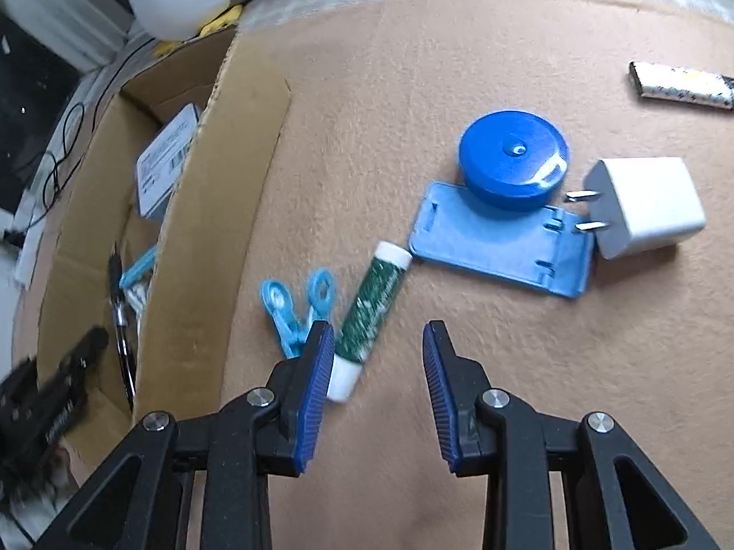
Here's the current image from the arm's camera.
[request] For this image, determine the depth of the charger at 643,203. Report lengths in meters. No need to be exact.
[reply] Roughly 0.10 meters.
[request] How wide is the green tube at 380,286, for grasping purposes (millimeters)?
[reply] 15 millimeters or so.
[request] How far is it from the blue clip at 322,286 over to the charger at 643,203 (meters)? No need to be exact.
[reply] Just about 0.14 meters.
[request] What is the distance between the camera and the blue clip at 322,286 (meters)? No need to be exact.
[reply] Maybe 0.16 meters.
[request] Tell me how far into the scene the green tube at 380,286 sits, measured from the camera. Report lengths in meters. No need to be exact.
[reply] Close to 0.14 meters.
